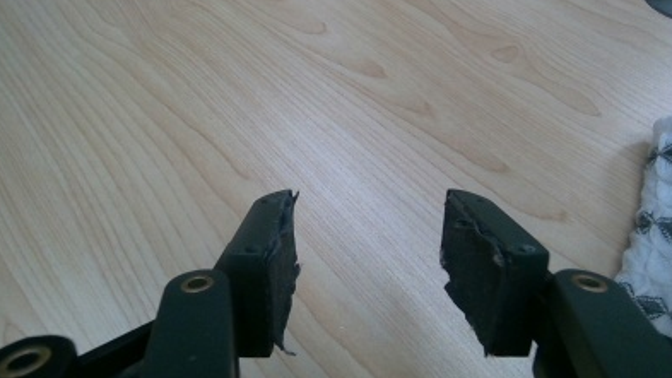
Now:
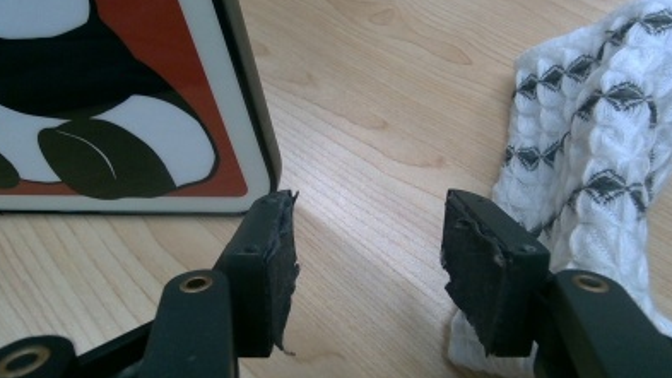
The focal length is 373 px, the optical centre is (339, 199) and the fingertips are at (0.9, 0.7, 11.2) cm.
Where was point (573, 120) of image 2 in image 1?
out of view
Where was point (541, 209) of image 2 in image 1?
out of view
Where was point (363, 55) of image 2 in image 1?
[484, 92]
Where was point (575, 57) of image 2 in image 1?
out of view
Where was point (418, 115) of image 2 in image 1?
[540, 163]
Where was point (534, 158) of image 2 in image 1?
out of view
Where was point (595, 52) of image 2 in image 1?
out of view
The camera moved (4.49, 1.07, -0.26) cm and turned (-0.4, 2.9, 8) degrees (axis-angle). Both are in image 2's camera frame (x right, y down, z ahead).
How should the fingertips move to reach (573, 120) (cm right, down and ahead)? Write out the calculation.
In image 1: out of view, so can't triangulate
Depth ≈ 12.8 cm
Right of the camera = (x − centre x) × depth ÷ focal length = (573 − 339) × 12.8 ÷ 373 = 8.0 cm
Down from the camera = (y − centre y) × depth ÷ focal length = (120 − 199) × 12.8 ÷ 373 = -2.7 cm
Offset = (right, down, depth) − fingertips = (8.0, -2.7, 12.8) − (0.9, 0.7, 11.2) = (7.1, -3.4, 1.6) cm
Is that point where the fingertips would close? no
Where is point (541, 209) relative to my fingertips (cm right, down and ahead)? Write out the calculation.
In image 1: out of view, so can't triangulate
Depth ≈ 14.3 cm
Right of the camera = (x − centre x) × depth ÷ focal length = (541 − 339) × 14.3 ÷ 373 = 7.7 cm
Down from the camera = (y − centre y) × depth ÷ focal length = (209 − 199) × 14.3 ÷ 373 = 0.4 cm
Offset = (right, down, depth) − fingertips = (7.7, 0.4, 14.3) − (0.9, 0.7, 11.2) = (6.8, -0.3, 3.1) cm
Is that point where the fingertips would close? no
